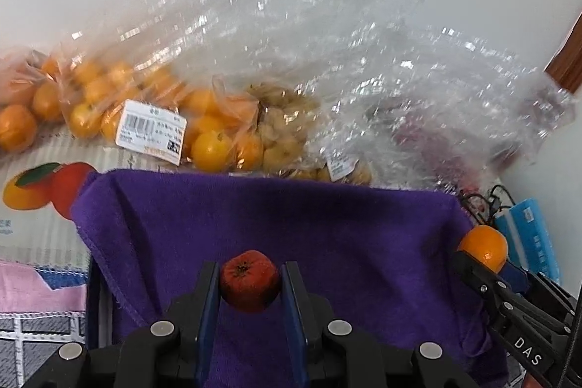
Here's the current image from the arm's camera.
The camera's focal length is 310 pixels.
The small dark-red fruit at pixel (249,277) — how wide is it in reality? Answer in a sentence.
The real-world width of the small dark-red fruit at pixel (249,277) is close to 2.3 cm.

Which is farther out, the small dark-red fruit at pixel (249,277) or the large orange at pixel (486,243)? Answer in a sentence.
As for the small dark-red fruit at pixel (249,277) and the large orange at pixel (486,243), the farther away is the large orange.

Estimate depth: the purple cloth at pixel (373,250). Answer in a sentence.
In camera coordinates, the purple cloth at pixel (373,250) has a depth of 23.7 cm.

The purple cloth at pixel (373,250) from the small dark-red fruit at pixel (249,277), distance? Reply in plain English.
Straight-line distance, the purple cloth at pixel (373,250) to the small dark-red fruit at pixel (249,277): 16.5 cm.

